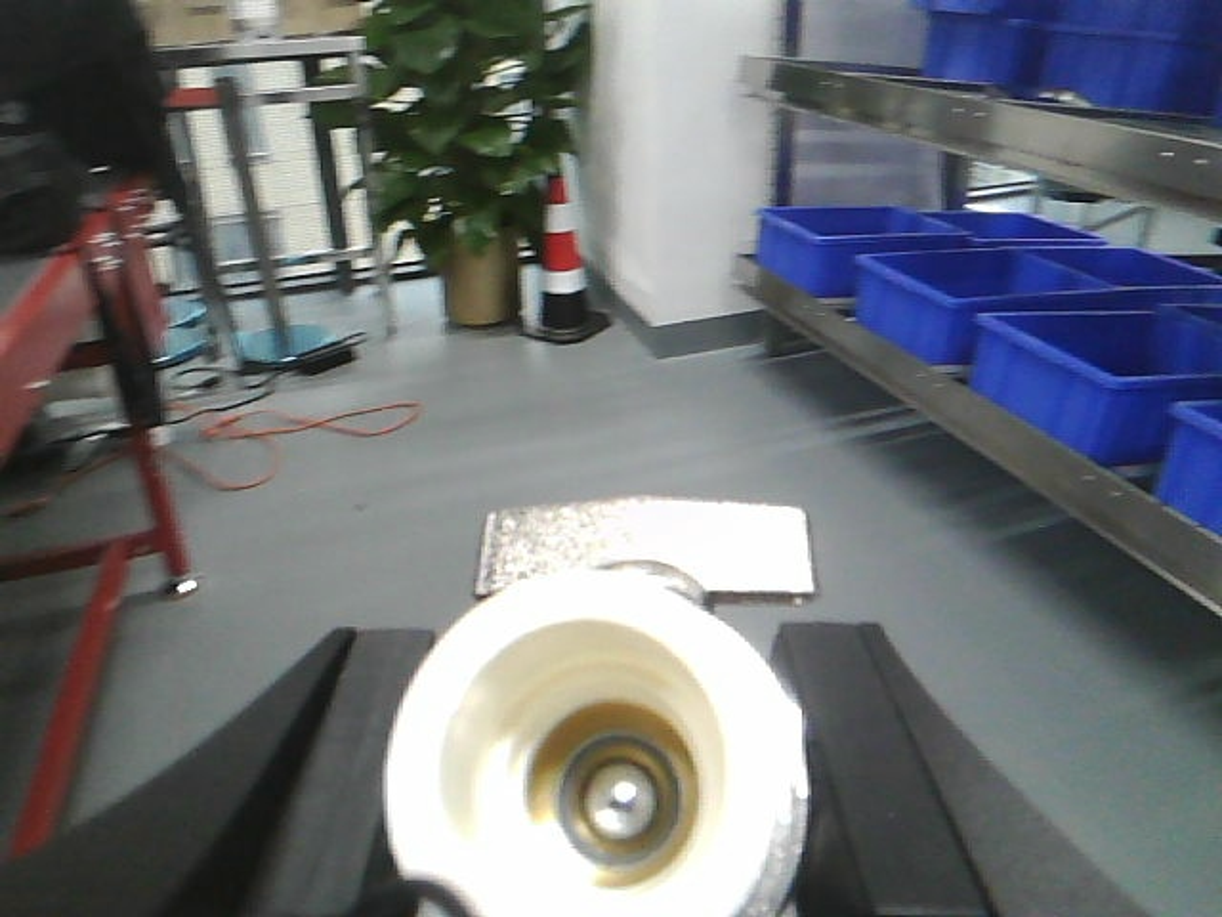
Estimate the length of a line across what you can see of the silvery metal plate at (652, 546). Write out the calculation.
Real span ≈ 9.6 cm
Opposite edges: (481, 548), (810, 546)
Apparent span = √((810 - 481)² + (548 - 546)²) = 329 px
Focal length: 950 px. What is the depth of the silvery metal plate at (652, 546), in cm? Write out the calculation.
Depth = focal length · real span / apparent span = 950 · 9.6 / 329 = 27.7 cm
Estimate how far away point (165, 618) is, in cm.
181.4
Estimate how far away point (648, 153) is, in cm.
253.5
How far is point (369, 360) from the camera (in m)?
2.83
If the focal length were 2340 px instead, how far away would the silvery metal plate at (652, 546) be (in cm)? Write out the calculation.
Depth = focal length · real span / apparent span = 2340 · 9.6 / 329 = 68.3 cm
